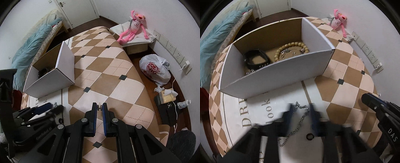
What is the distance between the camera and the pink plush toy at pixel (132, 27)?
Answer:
21.1 inches
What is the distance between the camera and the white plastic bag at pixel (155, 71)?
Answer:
16.4 inches
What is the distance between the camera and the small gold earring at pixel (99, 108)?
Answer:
5.6 inches
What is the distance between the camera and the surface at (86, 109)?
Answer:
6.0 inches
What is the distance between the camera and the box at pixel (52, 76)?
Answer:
5.8 inches
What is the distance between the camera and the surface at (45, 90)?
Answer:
7.2 inches
